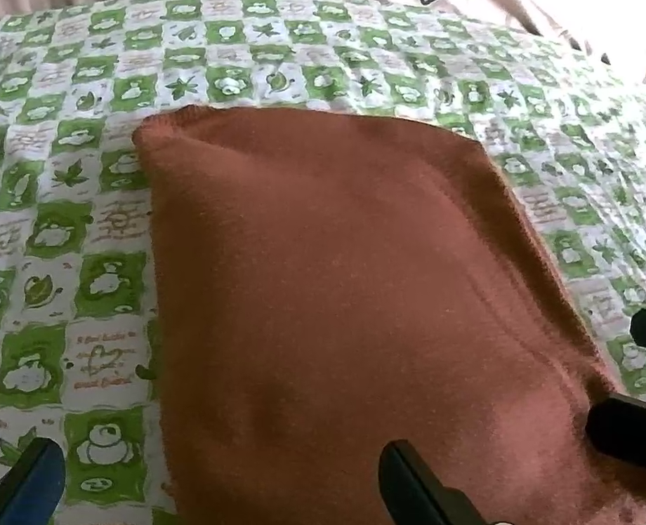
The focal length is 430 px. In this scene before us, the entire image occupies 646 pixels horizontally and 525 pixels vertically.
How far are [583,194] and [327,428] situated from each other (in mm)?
330

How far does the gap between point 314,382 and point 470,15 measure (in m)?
0.584

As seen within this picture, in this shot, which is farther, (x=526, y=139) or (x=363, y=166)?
(x=526, y=139)

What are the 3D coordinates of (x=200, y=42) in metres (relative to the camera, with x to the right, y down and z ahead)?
(-0.105, -0.217, 0.371)

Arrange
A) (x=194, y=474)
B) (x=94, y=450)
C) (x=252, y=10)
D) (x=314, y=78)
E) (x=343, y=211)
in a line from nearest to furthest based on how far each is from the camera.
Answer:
(x=194, y=474), (x=94, y=450), (x=343, y=211), (x=314, y=78), (x=252, y=10)

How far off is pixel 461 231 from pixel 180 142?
171 mm

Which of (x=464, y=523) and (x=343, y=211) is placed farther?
(x=343, y=211)

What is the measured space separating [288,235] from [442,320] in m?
0.079

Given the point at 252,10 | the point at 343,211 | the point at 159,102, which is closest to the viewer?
the point at 343,211

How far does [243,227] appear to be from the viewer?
0.632 feet

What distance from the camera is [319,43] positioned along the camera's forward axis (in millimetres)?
401

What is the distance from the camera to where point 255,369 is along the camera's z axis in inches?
6.06

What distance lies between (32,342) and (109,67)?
0.270 m

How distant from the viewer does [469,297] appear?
0.672 ft

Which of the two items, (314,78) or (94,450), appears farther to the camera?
(314,78)

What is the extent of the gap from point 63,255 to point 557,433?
279 mm

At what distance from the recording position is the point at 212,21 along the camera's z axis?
0.390 metres

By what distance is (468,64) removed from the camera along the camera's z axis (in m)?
0.424

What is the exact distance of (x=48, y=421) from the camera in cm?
15.7

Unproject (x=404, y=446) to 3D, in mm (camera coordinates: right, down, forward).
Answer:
(24, 48, 108)

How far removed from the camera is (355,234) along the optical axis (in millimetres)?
209

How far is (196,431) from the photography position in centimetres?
13.9

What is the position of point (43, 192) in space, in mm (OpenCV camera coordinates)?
(-182, -53, 245)
